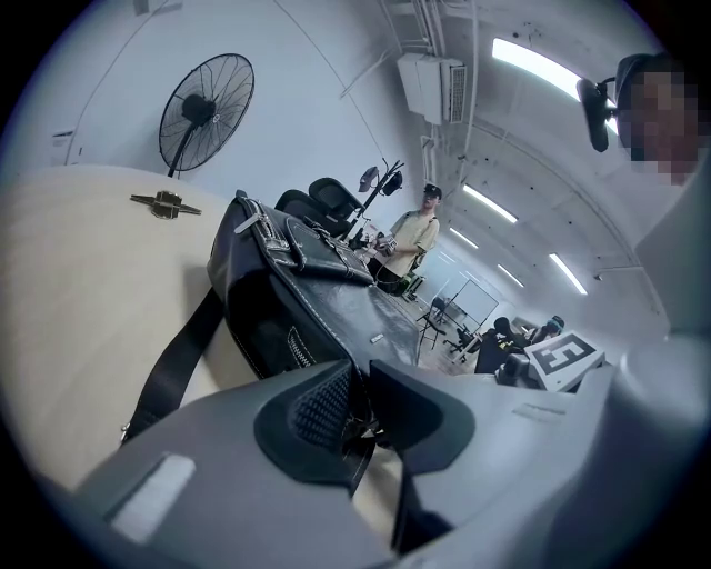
What's the range from the camera to the surface at (466,268)?

Approximately 414 cm.

How much farther from the viewer is the surface at (212,258) than the surface at (281,262)?

Approximately 2 cm.

What distance is the surface at (342,131) from the camera at?

Approximately 152 cm.

The surface at (466,268) is how far from the surface at (342,131)?

Approximately 432 cm.

Tell me the distance from the viewpoint to the surface at (489,172).

Approximately 239 cm.

